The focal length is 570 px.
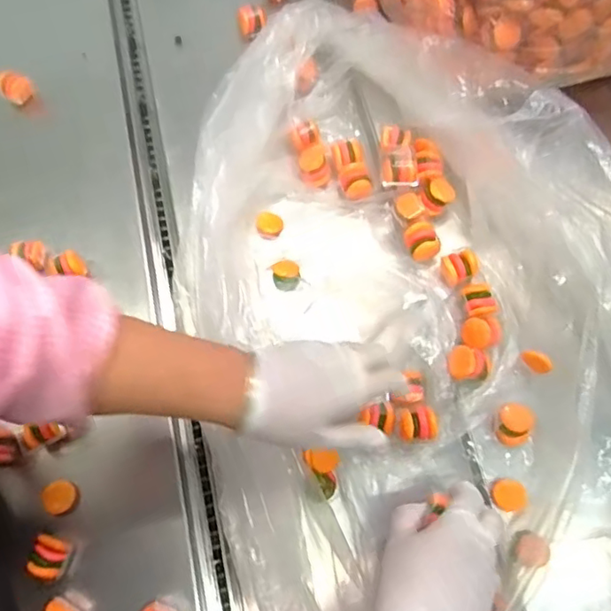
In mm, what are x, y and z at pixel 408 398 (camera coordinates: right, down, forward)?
(95, 86, 527)

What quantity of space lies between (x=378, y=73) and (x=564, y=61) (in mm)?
184

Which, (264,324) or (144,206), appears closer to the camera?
(264,324)

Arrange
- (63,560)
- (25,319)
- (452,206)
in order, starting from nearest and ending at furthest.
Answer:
(25,319), (63,560), (452,206)

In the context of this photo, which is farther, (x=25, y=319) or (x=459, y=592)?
(x=459, y=592)

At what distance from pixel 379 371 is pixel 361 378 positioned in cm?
1.7

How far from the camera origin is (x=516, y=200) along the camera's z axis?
52.2cm

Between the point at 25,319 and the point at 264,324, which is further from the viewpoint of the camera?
the point at 264,324

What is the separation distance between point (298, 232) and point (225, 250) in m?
0.101

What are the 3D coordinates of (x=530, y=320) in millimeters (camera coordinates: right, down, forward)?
(212, 14, 536)

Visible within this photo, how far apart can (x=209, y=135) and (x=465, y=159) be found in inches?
10.09

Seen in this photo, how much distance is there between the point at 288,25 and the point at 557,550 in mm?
609

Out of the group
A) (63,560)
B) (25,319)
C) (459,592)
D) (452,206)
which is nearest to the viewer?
(25,319)

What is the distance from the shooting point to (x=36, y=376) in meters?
0.337

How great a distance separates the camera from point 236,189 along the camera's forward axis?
20.94 inches

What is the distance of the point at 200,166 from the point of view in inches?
22.63

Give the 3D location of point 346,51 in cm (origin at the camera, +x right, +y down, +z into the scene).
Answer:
(4.4, -27.1, 61.0)

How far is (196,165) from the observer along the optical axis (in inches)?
22.60

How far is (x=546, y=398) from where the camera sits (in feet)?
1.700

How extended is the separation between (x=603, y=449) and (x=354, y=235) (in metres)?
0.308

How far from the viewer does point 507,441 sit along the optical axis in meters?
0.510

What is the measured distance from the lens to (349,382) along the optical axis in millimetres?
427

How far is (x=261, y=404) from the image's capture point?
0.412 metres
